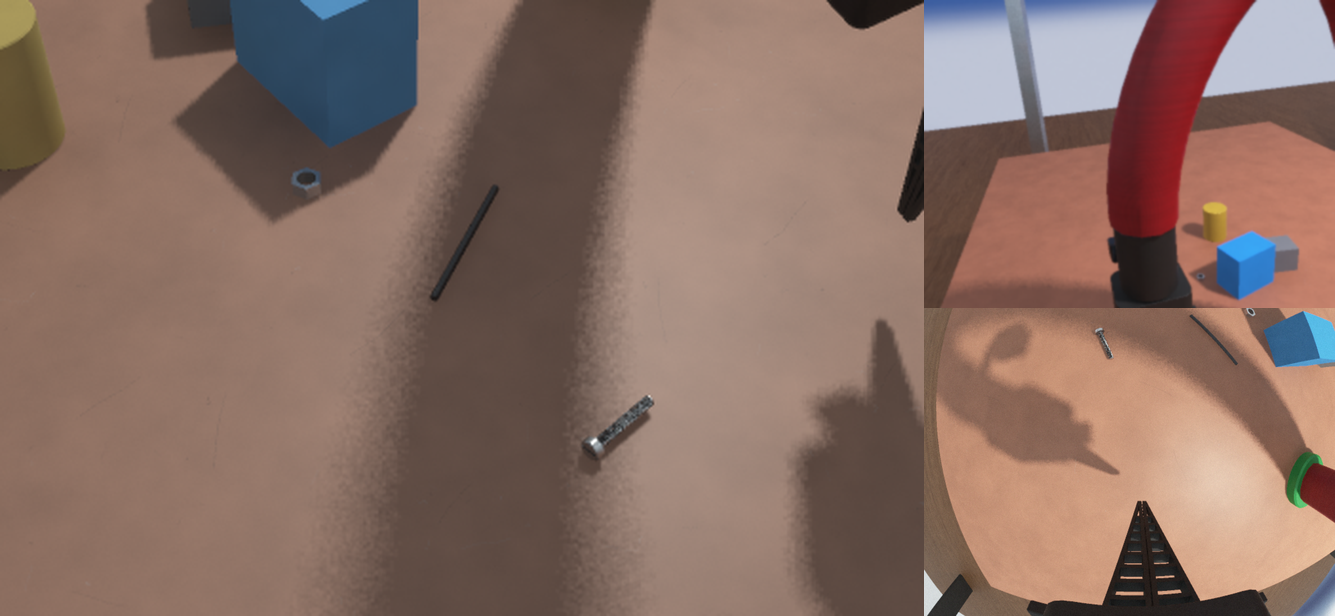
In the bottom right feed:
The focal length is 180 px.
Question: Which sits further from the lens, pixel (1208, 459) or the bolt at (1104, 342)?
Answer: Pixel (1208, 459) is deeper.

Question: Which sits further from the lens, the block at (1289, 348) or pixel (1258, 589)?
Answer: Pixel (1258, 589) is deeper.

Question: Which sits further from the lens, pixel (1318, 401) or the nut at (1250, 313)?
Answer: Pixel (1318, 401) is deeper.

Question: Which sits further from the lens, pixel (1006, 582) or pixel (1290, 408)?
Answer: Pixel (1006, 582) is deeper.

